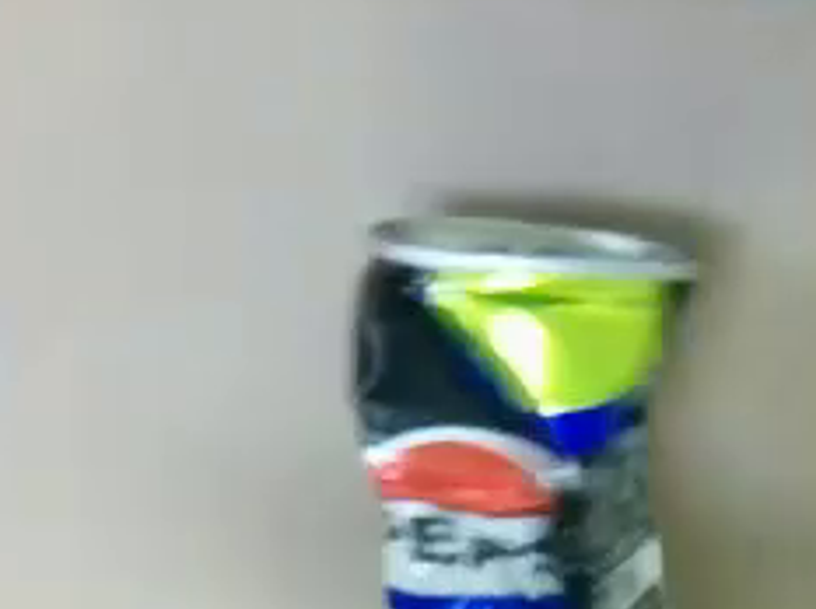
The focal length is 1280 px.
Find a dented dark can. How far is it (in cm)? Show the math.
Location: (520, 589)
Endpoints: (382, 570), (666, 575)
Size in pixels = sqrt((666 - 382)^2 + (575 - 570)^2) = 284 px
True size ≈ 4.4 cm
Depth = focal length * true size / size in pixels = 1280 * 4.4 / 284 = 19.8 cm
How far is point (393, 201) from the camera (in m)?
0.220
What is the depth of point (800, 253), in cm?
20.8
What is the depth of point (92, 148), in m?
0.229
